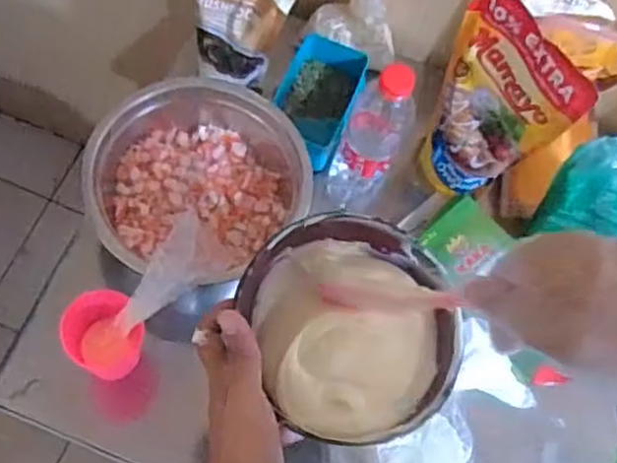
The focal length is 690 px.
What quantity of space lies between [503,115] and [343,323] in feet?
1.120

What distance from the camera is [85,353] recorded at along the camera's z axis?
2.161 feet

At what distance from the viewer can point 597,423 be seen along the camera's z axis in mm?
746

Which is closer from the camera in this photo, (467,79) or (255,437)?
(255,437)

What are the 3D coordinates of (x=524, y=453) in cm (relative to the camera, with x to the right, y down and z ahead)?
(22.7, 23.4, 73.0)

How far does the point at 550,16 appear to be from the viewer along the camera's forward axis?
2.554 ft

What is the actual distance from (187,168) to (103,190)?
3.69 inches

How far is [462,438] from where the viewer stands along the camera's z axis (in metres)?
0.646

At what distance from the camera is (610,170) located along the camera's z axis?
67.8 centimetres

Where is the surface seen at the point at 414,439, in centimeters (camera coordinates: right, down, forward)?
(9.9, 19.5, 64.3)

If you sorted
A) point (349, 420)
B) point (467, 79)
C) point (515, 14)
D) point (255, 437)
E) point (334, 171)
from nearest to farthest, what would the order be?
point (255, 437) < point (349, 420) < point (515, 14) < point (467, 79) < point (334, 171)

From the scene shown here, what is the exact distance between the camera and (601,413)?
0.752 meters

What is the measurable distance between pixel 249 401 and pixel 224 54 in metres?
0.496

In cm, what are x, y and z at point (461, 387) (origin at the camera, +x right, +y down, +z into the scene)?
(16.5, 17.0, 75.3)

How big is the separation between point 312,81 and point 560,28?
0.287m

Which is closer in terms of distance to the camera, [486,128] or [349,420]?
[349,420]

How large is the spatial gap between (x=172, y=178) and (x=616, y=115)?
0.542 meters

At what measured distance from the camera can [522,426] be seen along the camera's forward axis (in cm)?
73.9

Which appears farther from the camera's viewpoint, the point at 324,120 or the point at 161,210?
the point at 324,120

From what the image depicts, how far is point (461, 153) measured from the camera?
78.3cm

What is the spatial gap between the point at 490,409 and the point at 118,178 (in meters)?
0.469

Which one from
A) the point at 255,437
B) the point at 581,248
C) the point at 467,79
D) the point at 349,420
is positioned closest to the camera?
the point at 581,248

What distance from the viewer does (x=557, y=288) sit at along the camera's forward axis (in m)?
0.341
